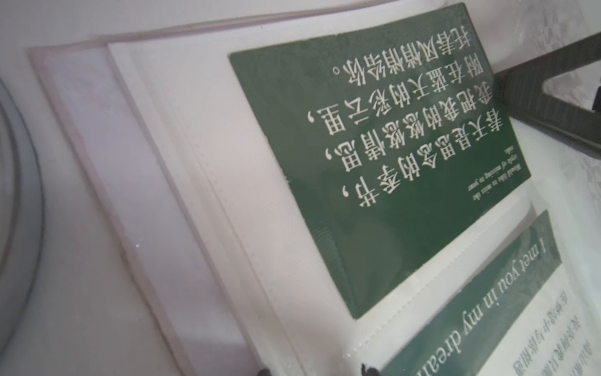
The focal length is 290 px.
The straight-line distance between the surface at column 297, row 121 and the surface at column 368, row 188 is 4 centimeters.
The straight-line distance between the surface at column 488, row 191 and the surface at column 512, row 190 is 2 centimeters.
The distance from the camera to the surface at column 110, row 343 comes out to 8 centimeters.
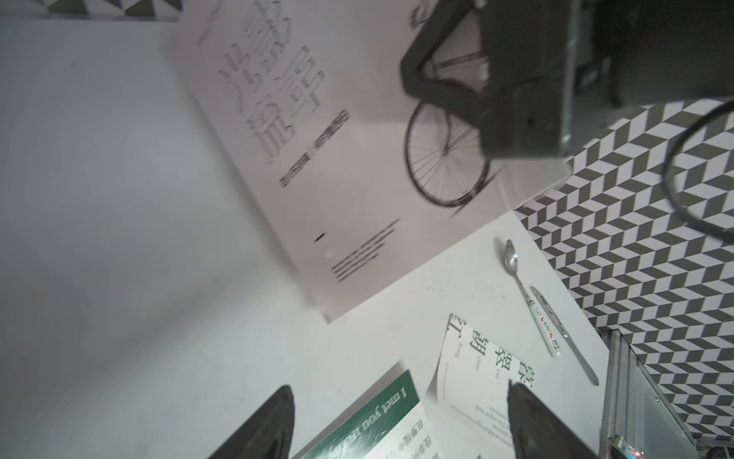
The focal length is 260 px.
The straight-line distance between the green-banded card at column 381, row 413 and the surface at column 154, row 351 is 19 centimeters.
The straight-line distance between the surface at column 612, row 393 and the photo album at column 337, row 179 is 57 centimeters.
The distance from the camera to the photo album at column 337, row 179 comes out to 19 centimeters.
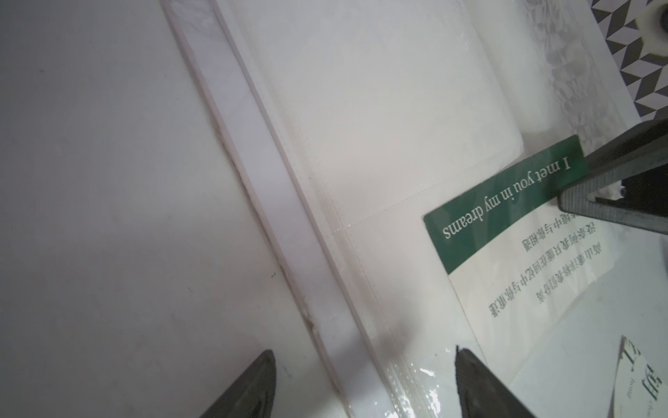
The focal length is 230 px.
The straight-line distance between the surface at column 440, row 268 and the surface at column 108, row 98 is 17 centimeters.
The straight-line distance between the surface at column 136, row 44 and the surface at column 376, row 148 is 12 centimeters.
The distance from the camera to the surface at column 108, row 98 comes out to 10 centimeters.
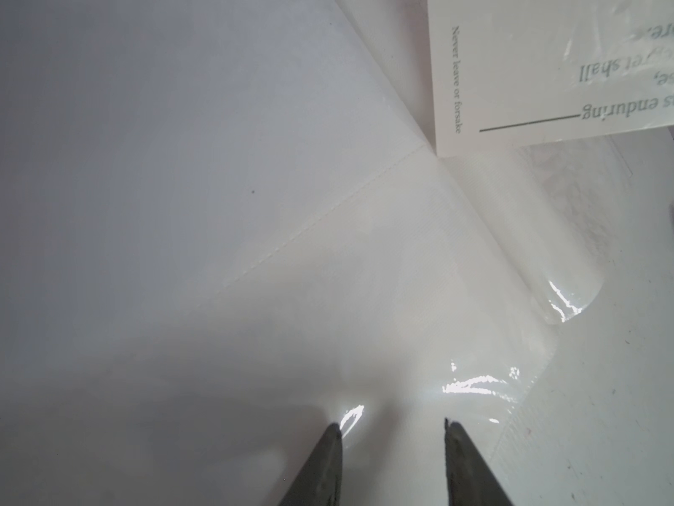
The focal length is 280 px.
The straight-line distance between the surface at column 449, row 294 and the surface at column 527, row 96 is 10 centimeters.
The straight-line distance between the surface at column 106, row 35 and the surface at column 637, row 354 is 37 centimeters.
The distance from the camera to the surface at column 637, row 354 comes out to 20 centimeters.
